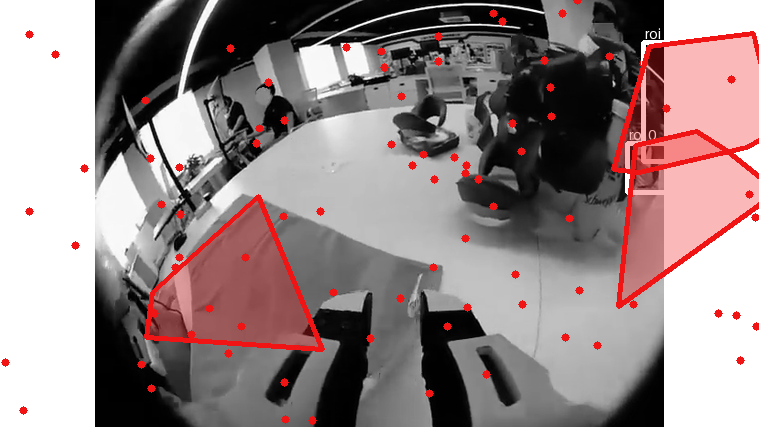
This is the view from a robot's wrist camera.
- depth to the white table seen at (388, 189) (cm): 38
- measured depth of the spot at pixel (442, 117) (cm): 46
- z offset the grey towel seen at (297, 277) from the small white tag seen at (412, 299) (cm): 6
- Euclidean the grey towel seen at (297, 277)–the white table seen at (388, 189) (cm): 23
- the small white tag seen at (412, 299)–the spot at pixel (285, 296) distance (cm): 19
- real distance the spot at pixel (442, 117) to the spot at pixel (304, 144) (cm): 60
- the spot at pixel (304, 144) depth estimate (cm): 78
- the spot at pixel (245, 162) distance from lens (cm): 201
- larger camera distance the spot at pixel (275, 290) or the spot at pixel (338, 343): spot at pixel (275, 290)
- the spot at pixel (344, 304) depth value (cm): 9
